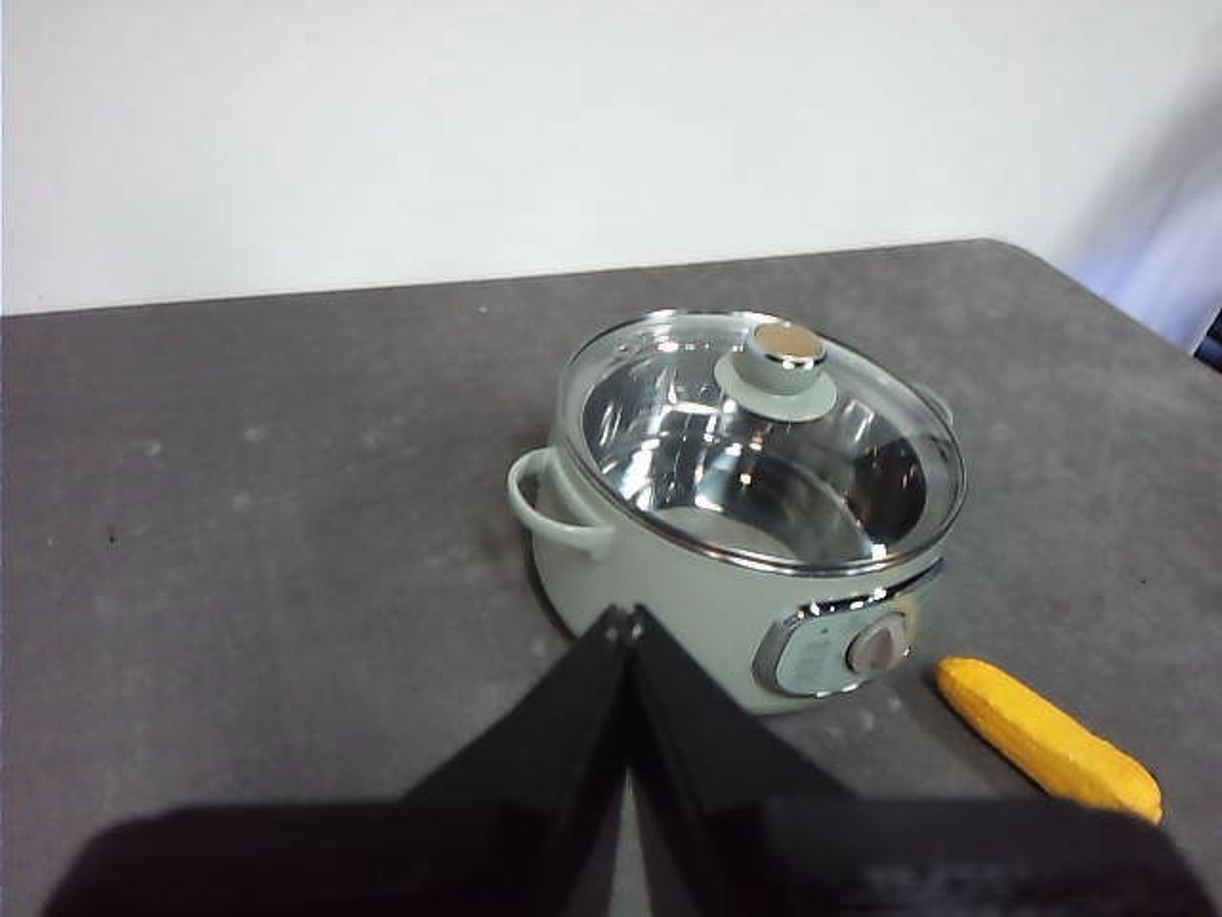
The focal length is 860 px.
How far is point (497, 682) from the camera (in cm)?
50.2
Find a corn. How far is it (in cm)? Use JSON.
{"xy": [1049, 740], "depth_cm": 48.6}
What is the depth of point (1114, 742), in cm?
53.6
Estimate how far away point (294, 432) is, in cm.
64.2
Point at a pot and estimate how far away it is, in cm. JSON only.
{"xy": [743, 516], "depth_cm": 61.7}
